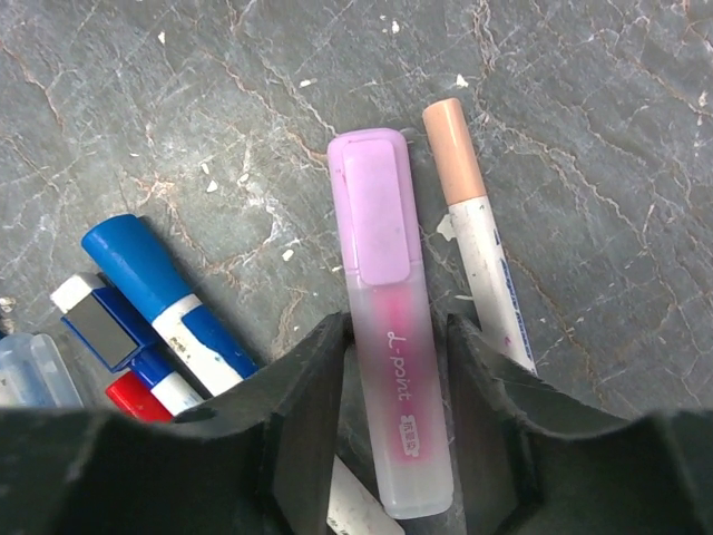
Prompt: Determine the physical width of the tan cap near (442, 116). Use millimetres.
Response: 12 mm

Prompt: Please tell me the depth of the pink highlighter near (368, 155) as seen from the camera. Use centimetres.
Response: 13.6 cm

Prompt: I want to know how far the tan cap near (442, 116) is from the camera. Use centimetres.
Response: 14.2 cm

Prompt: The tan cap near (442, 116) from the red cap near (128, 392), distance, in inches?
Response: 4.9 in

